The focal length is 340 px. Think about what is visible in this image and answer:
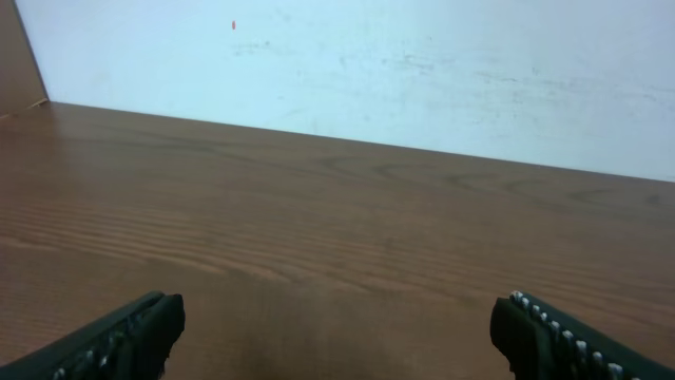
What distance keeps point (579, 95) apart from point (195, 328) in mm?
632

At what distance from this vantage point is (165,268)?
31.7 centimetres

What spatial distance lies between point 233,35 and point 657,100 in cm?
68.9

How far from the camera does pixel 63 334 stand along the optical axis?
0.253 metres

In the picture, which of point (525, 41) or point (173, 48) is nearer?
point (525, 41)

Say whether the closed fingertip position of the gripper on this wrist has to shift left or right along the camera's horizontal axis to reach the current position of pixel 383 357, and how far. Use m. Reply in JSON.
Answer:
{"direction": "right", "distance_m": 0.035}

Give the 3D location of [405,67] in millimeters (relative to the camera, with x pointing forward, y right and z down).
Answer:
(547, 105, -197)

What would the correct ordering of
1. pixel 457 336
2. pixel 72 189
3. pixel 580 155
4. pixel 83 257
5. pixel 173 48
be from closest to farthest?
pixel 457 336 < pixel 83 257 < pixel 72 189 < pixel 173 48 < pixel 580 155

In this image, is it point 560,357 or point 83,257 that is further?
point 83,257

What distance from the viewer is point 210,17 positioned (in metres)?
0.532

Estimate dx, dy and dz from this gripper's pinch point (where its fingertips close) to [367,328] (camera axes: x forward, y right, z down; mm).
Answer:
(191, 24, 82)

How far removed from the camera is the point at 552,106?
56.0 cm

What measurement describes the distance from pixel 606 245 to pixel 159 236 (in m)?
0.527

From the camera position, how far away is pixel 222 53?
0.558 m

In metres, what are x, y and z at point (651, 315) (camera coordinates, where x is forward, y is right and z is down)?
(0.334, 0.306, 0.123)

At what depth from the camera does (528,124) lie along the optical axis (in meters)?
0.578

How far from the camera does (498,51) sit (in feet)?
1.724

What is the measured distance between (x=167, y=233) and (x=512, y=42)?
1.785 feet

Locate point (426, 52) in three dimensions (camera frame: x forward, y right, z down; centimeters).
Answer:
(53.4, 13.5, -21.6)

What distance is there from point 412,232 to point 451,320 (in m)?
0.123

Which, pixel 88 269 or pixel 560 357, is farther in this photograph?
pixel 88 269

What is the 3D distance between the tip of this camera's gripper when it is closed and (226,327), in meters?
0.214

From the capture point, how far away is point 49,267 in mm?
303

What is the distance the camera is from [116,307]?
0.277 m

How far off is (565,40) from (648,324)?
15.90 inches

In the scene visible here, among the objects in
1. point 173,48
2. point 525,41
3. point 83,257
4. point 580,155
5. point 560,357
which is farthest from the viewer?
point 580,155

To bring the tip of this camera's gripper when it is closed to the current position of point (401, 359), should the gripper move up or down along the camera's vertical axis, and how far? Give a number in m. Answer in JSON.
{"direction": "down", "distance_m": 0.098}
